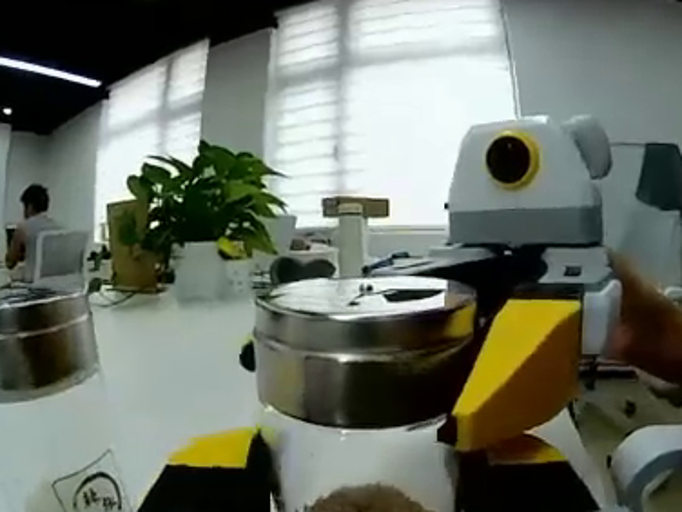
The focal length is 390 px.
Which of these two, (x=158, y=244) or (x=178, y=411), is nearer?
(x=178, y=411)

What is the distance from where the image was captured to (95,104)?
11.453 ft

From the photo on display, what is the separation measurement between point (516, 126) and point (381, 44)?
2.50 meters

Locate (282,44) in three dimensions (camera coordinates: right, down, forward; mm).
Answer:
(-465, -1579, 2532)

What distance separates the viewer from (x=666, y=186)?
4.484 ft

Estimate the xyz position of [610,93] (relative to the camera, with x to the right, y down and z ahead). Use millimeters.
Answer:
(1553, -974, 1679)

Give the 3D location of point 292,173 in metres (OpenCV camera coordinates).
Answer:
(-0.327, -0.555, 2.523)

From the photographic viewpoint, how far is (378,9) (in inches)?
88.39

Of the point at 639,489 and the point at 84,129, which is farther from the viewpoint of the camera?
the point at 84,129

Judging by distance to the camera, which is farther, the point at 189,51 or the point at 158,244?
the point at 189,51

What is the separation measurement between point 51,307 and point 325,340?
7.8cm

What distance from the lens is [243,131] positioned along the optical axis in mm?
2628

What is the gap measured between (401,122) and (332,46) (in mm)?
788

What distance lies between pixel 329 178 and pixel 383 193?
377 millimetres

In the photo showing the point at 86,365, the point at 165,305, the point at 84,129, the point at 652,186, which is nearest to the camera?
the point at 86,365

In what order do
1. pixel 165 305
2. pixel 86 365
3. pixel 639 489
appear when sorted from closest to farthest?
1. pixel 86 365
2. pixel 639 489
3. pixel 165 305

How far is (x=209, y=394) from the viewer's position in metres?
0.31

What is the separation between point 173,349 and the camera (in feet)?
1.44

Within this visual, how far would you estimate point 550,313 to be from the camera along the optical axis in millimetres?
75

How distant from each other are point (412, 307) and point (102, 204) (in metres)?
4.20

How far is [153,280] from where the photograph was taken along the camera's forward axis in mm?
896

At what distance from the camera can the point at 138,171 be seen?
315.4 centimetres

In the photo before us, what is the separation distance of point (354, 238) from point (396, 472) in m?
0.97
